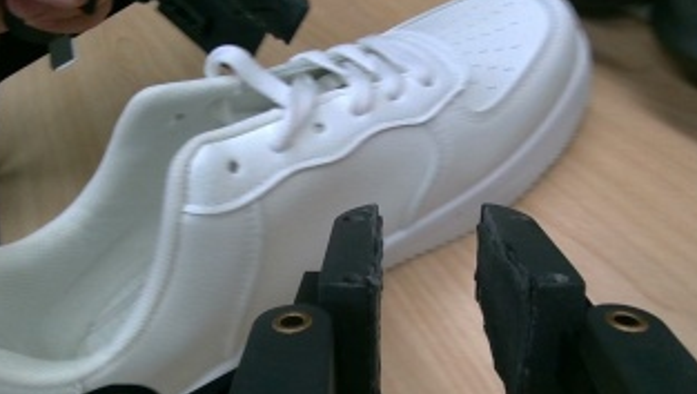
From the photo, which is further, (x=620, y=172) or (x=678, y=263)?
(x=620, y=172)

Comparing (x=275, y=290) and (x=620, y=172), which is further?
(x=620, y=172)

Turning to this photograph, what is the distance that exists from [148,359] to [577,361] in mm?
130

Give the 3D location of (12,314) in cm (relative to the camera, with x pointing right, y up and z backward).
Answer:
(-11.7, -4.2, -17.7)

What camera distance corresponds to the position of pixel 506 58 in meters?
0.191

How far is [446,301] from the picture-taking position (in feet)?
0.657

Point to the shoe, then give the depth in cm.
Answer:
(299, 176), 15.4 cm

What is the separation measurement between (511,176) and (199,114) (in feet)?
0.412

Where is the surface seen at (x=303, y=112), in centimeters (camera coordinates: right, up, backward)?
(-1.4, 2.7, -15.6)

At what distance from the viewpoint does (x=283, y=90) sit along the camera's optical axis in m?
0.171

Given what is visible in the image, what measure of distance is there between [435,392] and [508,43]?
0.142m

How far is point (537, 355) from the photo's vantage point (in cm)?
7.6

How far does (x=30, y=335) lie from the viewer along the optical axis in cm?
18.5

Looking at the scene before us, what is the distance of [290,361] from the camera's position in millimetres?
61

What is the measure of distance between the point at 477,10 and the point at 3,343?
0.221 m

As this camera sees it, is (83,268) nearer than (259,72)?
No

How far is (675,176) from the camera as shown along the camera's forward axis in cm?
19.9

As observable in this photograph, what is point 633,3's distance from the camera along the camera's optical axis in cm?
23.8
